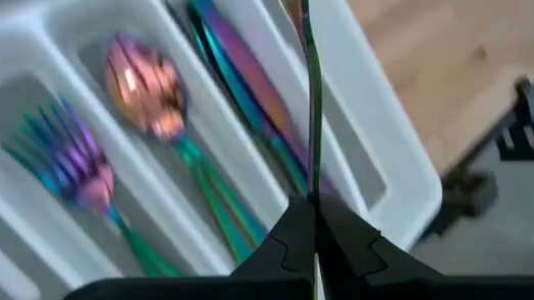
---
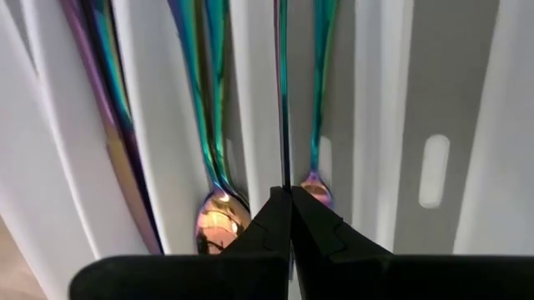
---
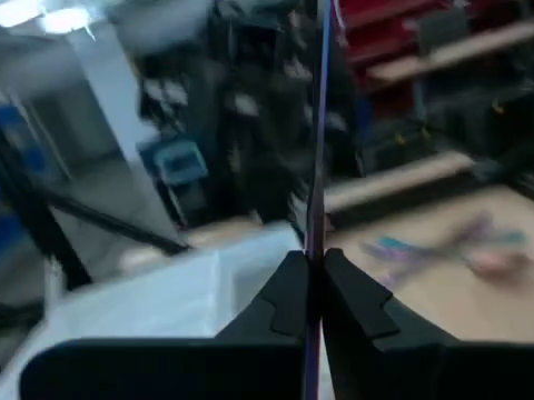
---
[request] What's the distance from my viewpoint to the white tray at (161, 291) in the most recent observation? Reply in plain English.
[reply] Somewhere near 20.8 in.
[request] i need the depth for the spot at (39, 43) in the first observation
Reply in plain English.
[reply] Maybe 6.3 in.
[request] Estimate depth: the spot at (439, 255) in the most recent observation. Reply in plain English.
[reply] Roughly 17.8 in from the viewpoint.
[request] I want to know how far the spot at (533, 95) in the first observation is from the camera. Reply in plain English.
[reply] Its depth is about 16.7 in.
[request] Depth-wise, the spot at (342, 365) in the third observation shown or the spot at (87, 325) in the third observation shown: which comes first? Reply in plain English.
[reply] Looks like the spot at (342, 365) in the third observation shown.
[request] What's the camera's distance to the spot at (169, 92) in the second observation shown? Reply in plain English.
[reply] 5.7 in or so.
